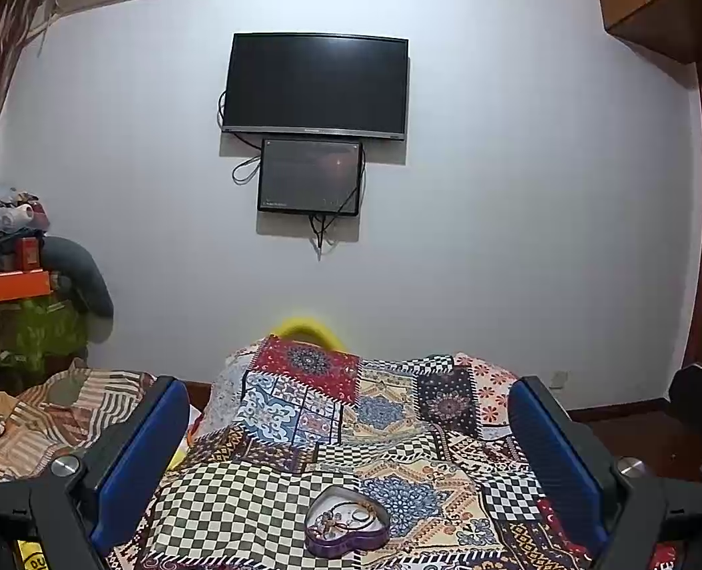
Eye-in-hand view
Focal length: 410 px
Is point <360, 299> or the purple heart-shaped jewelry box @ <346, 525> the nearer one? The purple heart-shaped jewelry box @ <346, 525>
What's the range from the camera to the dark television @ <316, 85>? In m, please. ~1.47 meters
What's the depth of point <88, 326> in this frame? In m, please. ~1.66 meters
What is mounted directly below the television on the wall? A smaller dark rectangular panel is mounted just below the television.
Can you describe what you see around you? I see a room with a pale wall that has a dark television and a smaller dark panel mounted on it, with cables hanging down. In front of me is a patchwork-patterned cloth with an open heart-shaped box on it, between my two blue-padded gripper fingers. A pile of assorted items sits off to the left.
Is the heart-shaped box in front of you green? No, it's purple.
